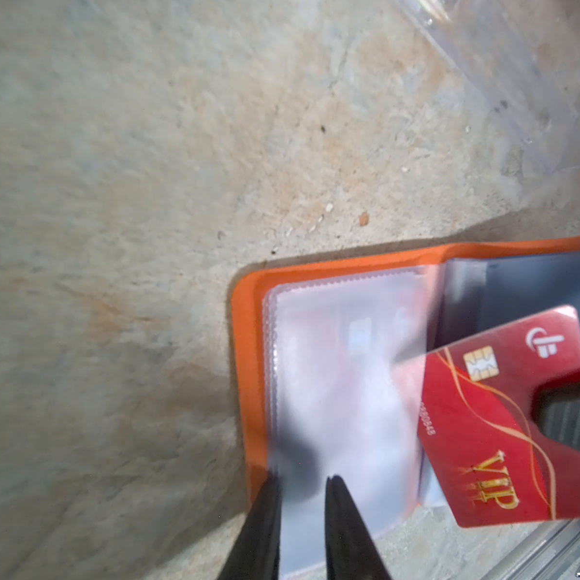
- To drag the red gold-lettered VIP credit card at pixel [502, 427] toward the middle of the image, which side of it do you hold, right or left?
- Left
- Reading the photo right to left like a line of Arabic text, do you come to the red gold-lettered VIP credit card at pixel [502, 427] after or before the photo's centre?
- Before
